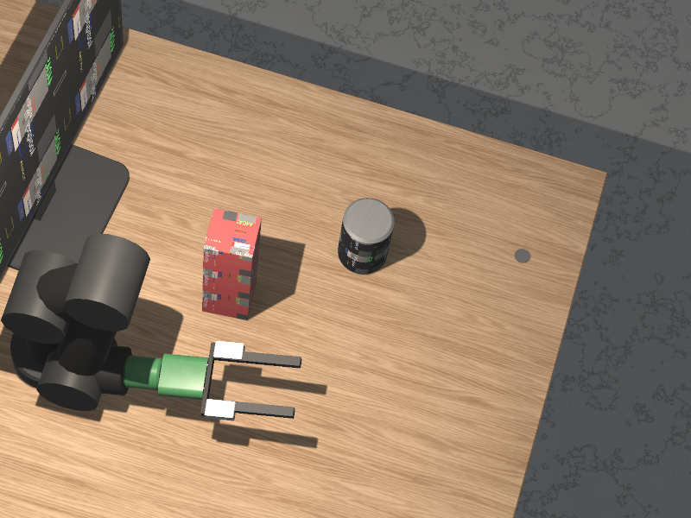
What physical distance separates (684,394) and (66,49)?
66.08 inches

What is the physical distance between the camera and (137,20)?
394.4 centimetres

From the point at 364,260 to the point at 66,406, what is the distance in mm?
476

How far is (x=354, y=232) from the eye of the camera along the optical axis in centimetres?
262.0

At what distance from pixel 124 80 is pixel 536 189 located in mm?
655

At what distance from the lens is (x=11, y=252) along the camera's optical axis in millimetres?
2574

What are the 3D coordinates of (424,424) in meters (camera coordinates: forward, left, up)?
(2.617, -0.113, -0.236)

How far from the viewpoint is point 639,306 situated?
12.257ft

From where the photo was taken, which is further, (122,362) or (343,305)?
(343,305)

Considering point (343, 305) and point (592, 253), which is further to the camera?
point (592, 253)

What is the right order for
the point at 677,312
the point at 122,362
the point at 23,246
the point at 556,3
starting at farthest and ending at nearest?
the point at 556,3
the point at 677,312
the point at 23,246
the point at 122,362

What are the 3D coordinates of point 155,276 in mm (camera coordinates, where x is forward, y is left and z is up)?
(2686, 279, -26)

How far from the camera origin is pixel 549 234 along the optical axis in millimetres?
2768

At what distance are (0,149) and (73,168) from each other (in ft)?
1.305

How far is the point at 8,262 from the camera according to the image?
257.7 centimetres

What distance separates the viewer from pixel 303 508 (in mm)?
2547

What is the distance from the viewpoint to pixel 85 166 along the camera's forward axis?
2.746 m

